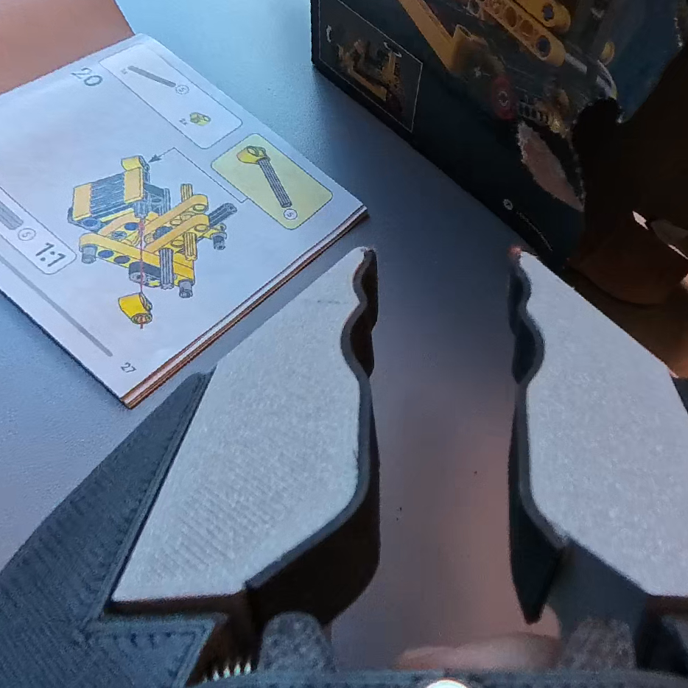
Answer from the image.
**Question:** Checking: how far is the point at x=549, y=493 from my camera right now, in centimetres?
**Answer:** 7.2 centimetres

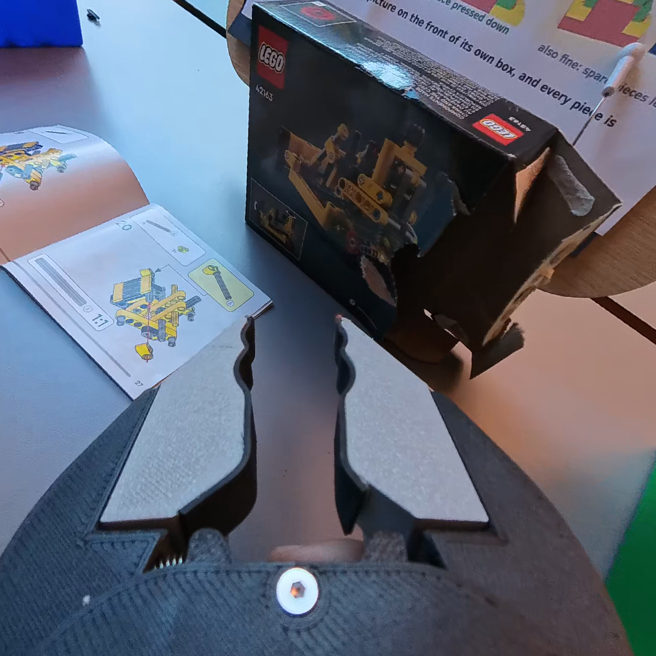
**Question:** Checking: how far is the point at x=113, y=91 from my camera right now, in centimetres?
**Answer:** 32.4 centimetres

